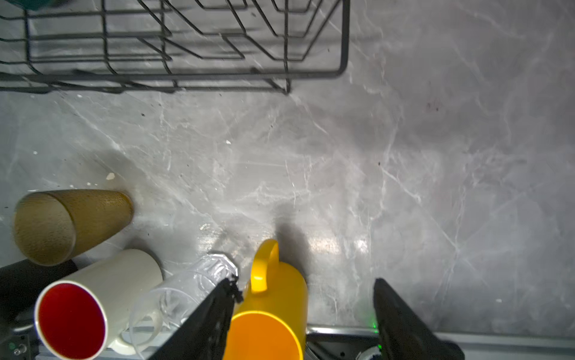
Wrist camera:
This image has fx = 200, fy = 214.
1. How far forward is the cream-white mug, measured from the fingertips along where the gripper points? [millimetres] No need to be exact. Reply in plain English.
The along-axis distance from the fingertips to the cream-white mug works out to 86 millimetres.
2. Approach-axis distance from fingertips to the dish rack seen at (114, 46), please. [millimetres] No need to be exact. Reply in plain English.
For the fingertips to be even with the dish rack, the arm must advance 249 millimetres.
3. Which way in the onboard image, up or down, gets the tool pointing at the cream-white mug? Reply in plain English.
For the jaws to point directly at the cream-white mug, the camera frame direction is down.
4. Side of the cream-white mug with respect to the end effector: left or right? Reply in plain English.
Compared with the jaws, the cream-white mug is off to the left.
